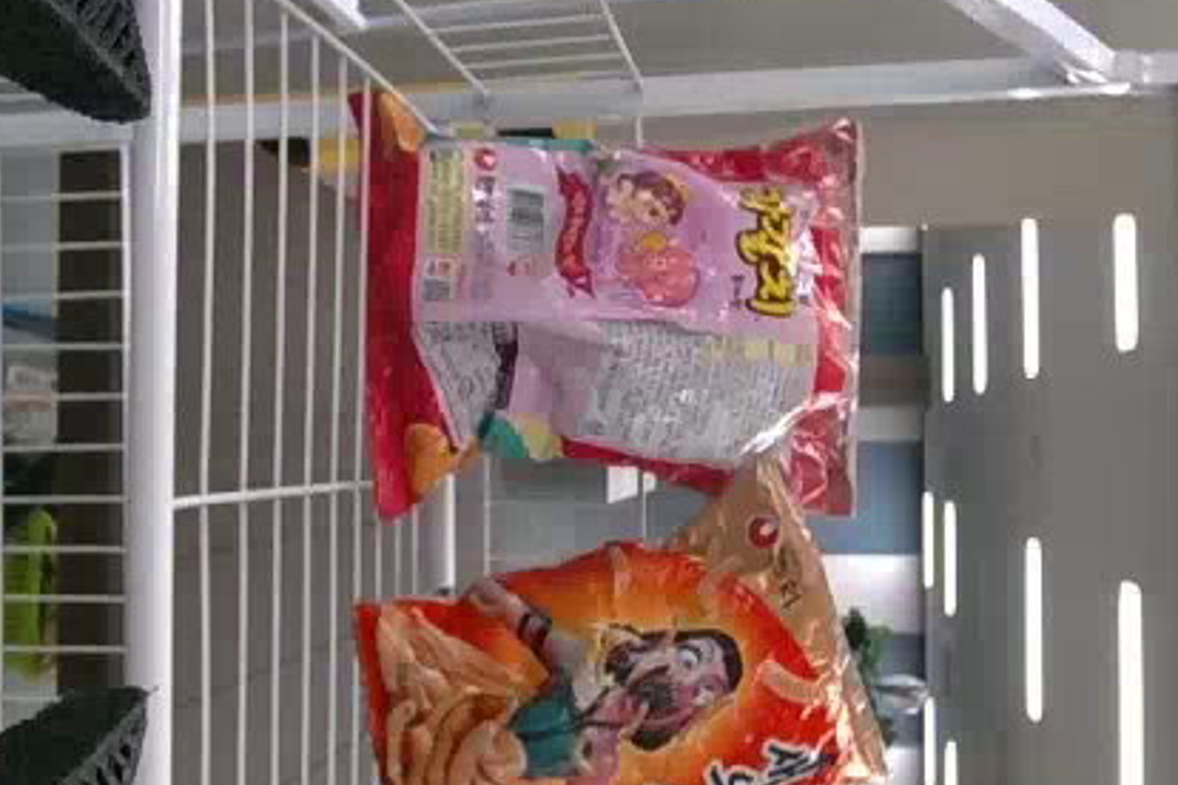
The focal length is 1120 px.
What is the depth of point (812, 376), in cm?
48.5
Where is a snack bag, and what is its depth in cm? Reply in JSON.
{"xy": [607, 709], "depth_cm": 44.4}
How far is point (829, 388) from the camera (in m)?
0.494
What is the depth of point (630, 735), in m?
0.453
